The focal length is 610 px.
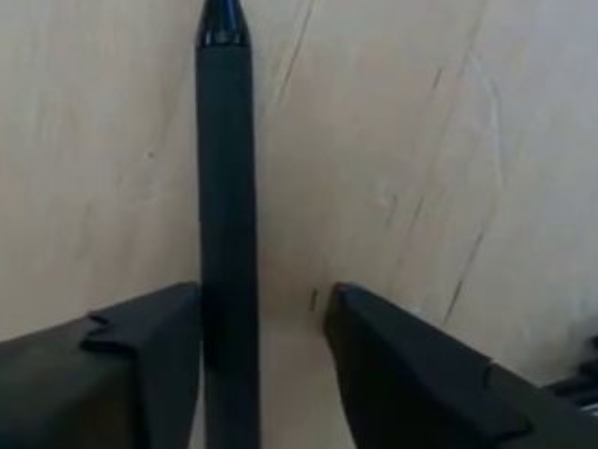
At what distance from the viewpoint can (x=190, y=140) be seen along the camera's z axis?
0.335 feet

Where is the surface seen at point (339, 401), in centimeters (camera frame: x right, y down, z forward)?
(0.7, 3.1, 11.0)

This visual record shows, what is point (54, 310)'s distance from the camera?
0.102 metres

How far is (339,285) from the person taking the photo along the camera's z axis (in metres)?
0.106

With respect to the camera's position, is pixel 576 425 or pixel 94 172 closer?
pixel 576 425

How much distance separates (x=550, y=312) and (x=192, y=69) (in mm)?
74

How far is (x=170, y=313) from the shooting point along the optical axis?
8.3 centimetres

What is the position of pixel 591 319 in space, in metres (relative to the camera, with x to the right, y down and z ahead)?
(0.049, 0.016, 0.113)

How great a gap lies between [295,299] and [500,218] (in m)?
0.037

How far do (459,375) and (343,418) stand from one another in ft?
0.129

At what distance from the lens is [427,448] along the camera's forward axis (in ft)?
0.249

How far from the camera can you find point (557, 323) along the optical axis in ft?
0.370

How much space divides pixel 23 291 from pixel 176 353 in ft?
0.141

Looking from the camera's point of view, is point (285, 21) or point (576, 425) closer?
point (576, 425)

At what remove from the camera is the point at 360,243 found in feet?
0.352

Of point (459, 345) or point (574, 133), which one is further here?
point (574, 133)

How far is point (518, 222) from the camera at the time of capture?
11.0cm

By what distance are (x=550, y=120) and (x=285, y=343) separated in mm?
59

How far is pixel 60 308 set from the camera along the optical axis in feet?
0.334

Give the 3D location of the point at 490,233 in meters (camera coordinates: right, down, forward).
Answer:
(0.032, 0.001, 0.110)
